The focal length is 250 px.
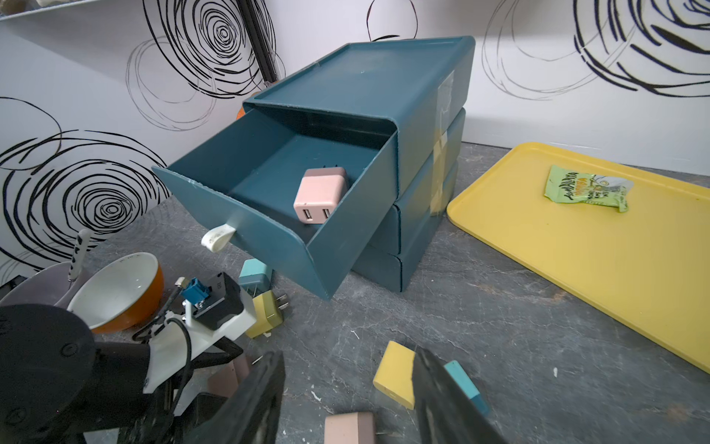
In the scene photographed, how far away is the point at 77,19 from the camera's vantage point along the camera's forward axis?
469 millimetres

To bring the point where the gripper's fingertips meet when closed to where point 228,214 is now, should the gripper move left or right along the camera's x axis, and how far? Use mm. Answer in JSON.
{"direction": "left", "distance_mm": 86}

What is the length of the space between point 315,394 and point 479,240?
0.955 feet

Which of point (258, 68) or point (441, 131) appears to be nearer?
point (441, 131)

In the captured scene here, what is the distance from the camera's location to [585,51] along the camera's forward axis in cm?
40.3

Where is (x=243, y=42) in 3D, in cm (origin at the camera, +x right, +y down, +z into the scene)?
(-30.4, -48.6, 72.4)

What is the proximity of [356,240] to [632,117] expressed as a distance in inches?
21.69

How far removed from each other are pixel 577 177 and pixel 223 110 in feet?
2.765

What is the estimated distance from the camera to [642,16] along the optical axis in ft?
1.159

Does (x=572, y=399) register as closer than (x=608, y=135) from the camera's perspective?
Yes

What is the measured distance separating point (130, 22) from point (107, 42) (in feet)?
0.209

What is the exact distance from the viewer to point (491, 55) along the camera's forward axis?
0.475 m

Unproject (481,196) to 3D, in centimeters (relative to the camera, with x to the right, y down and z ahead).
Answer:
(22.8, -3.9, 42.2)

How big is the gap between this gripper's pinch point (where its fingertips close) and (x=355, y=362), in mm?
216

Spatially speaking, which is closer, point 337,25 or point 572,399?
point 572,399

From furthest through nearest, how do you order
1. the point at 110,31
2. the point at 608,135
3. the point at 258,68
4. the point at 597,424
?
the point at 258,68
the point at 110,31
the point at 608,135
the point at 597,424

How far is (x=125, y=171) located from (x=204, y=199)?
0.583m

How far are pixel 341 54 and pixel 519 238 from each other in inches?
13.72

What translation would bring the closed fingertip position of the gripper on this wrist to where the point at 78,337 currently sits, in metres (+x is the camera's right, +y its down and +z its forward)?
(-0.158, 0.013, 0.049)

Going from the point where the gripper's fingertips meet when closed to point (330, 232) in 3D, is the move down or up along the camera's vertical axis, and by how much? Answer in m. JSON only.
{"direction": "up", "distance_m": 0.045}

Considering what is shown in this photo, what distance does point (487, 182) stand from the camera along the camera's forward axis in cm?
44.4

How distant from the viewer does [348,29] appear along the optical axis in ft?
1.975

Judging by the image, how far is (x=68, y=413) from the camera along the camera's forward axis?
164 mm

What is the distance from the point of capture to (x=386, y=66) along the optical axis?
27.1 cm

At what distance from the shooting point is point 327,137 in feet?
1.050

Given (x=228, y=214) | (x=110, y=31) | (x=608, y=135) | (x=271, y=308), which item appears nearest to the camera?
(x=228, y=214)

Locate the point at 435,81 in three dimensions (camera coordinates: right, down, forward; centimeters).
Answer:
(7.9, -11.6, 22.2)
